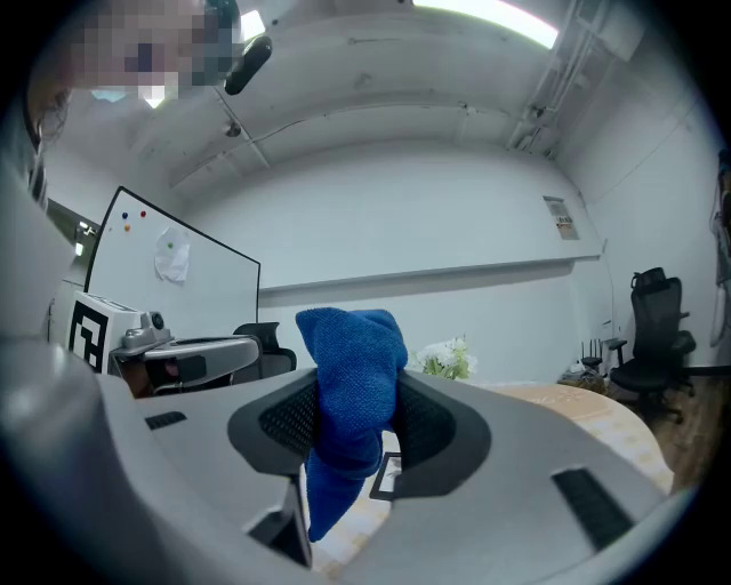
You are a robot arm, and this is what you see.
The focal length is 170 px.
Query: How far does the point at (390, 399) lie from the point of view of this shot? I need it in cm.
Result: 7.4 cm.
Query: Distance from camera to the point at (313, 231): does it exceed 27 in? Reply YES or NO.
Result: YES.
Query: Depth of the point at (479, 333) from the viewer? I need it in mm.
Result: 1226 mm.
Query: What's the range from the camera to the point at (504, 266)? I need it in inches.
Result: 50.9 in.
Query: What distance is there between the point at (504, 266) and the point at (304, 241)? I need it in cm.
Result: 180.3 cm.
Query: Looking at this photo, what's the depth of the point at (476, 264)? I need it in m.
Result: 1.202 m.
